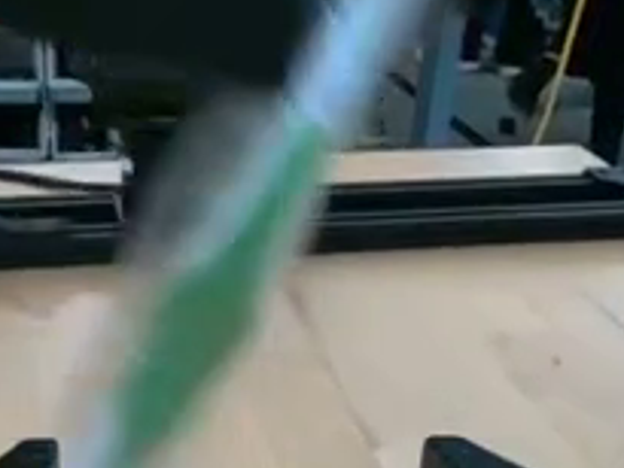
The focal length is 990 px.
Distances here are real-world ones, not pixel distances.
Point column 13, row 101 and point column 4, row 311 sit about 171.9 centimeters from each other.
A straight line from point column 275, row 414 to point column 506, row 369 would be 13.7 centimeters long.
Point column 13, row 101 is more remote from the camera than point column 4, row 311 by 161.1 centimeters.
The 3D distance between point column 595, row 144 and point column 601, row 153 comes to 3.4 centimeters.
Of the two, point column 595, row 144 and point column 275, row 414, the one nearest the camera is point column 275, row 414.
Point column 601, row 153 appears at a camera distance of 325.5 centimeters.
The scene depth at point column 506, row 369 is 55.0 centimeters.
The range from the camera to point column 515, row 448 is 48.3 centimeters.
